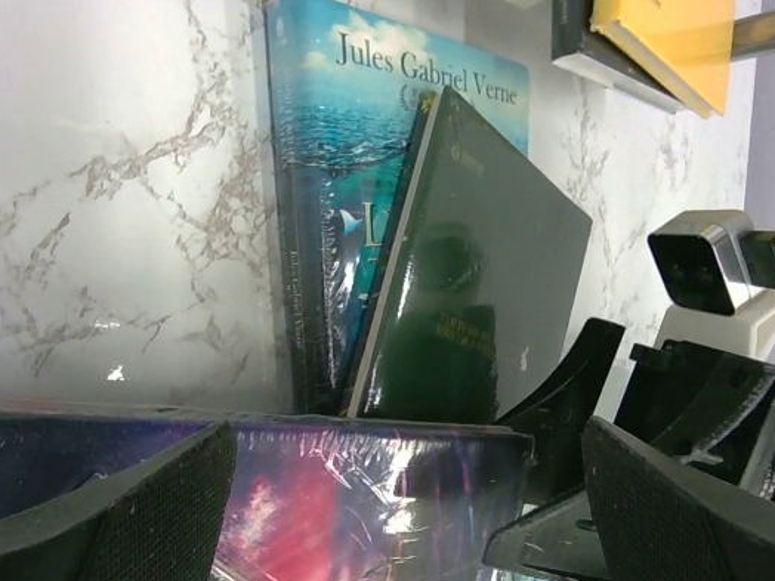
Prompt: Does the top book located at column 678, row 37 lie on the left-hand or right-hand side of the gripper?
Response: Right.

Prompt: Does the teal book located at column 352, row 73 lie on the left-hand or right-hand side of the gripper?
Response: Left.

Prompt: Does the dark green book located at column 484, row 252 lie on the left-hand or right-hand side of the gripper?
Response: Right.

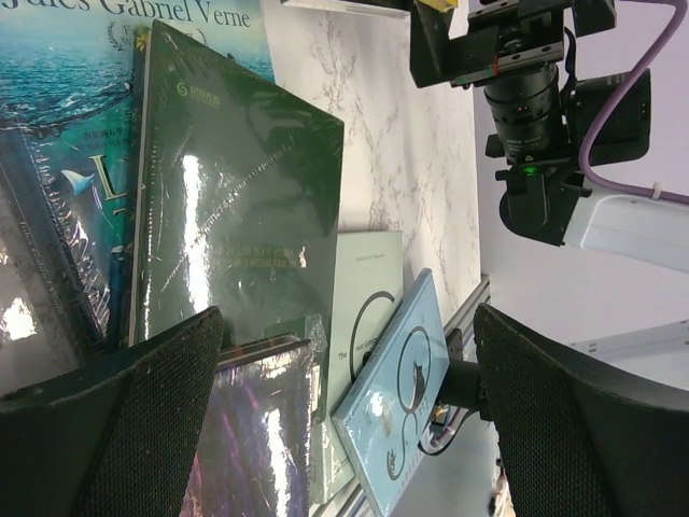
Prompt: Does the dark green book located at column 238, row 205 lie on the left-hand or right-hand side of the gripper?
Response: Left.

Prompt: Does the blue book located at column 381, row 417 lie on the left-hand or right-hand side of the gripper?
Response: Right.

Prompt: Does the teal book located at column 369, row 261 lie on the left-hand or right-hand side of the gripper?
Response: Right.

